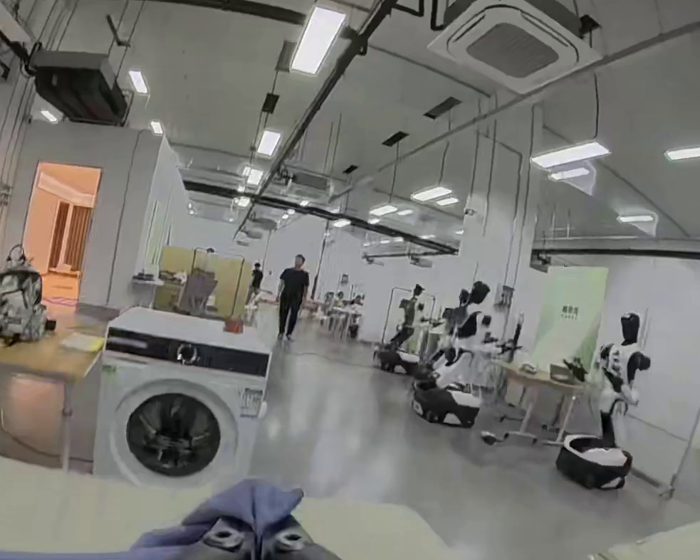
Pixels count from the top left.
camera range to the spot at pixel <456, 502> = 2.33 meters
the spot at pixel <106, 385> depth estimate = 1.17 meters
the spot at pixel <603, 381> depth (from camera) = 3.29 meters
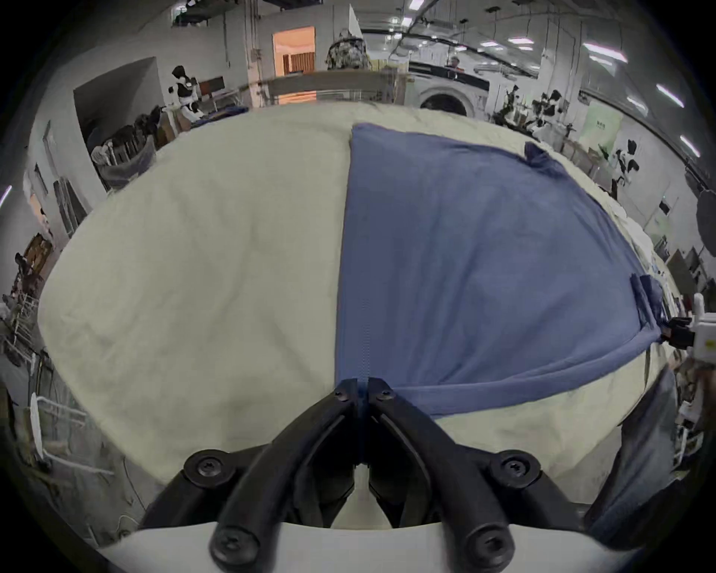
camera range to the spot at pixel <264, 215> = 0.19 meters
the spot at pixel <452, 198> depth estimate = 0.23 meters
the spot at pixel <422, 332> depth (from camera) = 0.16 meters
